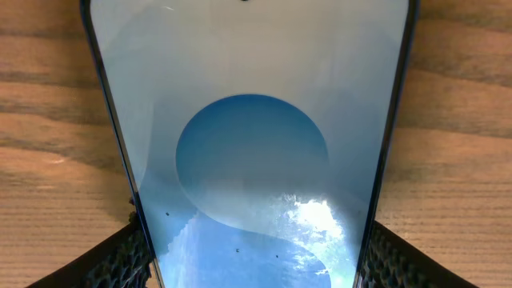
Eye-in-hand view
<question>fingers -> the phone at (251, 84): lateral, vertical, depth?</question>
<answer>0.1 centimeters to the left, 5.6 centimeters up and 0.3 centimeters back</answer>
